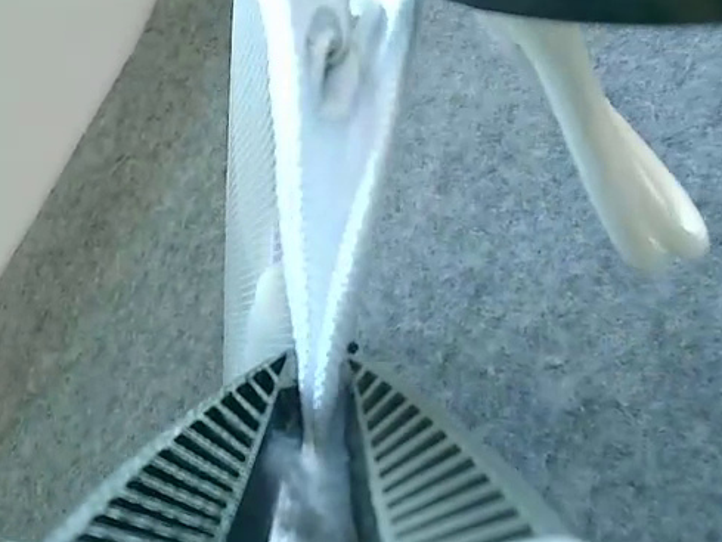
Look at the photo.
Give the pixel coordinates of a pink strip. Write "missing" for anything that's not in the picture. missing
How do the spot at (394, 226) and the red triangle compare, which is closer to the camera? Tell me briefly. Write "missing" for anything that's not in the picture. missing
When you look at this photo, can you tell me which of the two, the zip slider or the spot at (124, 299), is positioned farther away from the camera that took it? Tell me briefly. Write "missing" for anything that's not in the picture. The spot at (124, 299) is the more distant one.
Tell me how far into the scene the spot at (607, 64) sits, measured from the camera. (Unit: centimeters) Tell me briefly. The spot at (607, 64) sits about 28.5 centimeters away.
